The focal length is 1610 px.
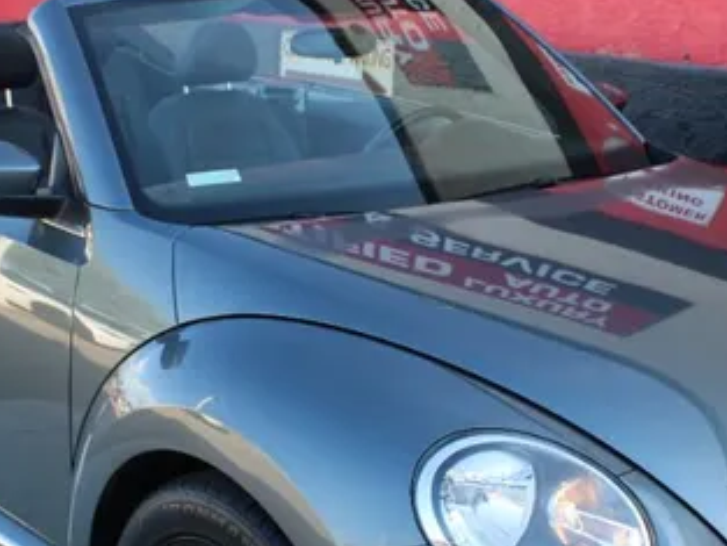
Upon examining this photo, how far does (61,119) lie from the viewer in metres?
3.46

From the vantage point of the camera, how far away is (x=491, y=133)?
12.5 ft

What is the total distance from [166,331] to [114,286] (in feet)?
0.67

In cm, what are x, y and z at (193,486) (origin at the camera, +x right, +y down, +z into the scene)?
(-30, 38, 286)

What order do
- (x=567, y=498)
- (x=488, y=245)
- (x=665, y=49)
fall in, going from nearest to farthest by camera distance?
(x=567, y=498) → (x=488, y=245) → (x=665, y=49)

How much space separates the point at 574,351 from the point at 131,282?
931 mm

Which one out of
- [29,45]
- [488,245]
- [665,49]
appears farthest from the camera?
[665,49]

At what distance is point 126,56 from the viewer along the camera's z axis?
3.60 metres

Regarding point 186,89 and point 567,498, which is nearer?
point 567,498

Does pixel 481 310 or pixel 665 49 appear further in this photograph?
pixel 665 49

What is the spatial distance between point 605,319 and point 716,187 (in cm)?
108

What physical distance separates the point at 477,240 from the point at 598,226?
298 mm

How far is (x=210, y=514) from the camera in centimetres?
278

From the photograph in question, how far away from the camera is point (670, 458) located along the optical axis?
2.53m

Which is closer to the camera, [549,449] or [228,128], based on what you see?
[549,449]

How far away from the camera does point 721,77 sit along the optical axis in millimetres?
5706

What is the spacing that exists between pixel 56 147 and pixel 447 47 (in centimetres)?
111

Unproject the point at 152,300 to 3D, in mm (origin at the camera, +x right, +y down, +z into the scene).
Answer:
(-406, 54, 3077)

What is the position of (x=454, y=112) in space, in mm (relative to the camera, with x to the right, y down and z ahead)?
(214, -380, 3825)

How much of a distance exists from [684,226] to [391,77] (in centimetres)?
83

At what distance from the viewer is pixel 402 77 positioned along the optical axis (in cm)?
384

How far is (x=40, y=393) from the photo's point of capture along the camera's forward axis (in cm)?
335

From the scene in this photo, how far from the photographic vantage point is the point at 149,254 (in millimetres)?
3138
